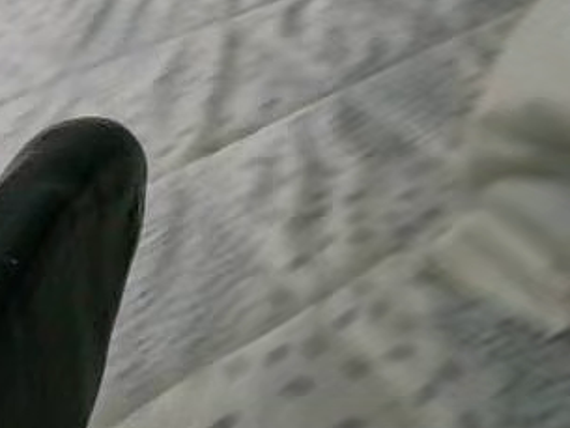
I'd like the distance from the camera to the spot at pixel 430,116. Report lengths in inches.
Around 14.8 in.
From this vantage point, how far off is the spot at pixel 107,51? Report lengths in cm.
Around 42.7 cm.
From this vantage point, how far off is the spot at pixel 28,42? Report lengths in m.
Around 0.438 m.
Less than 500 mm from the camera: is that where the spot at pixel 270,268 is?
Yes.
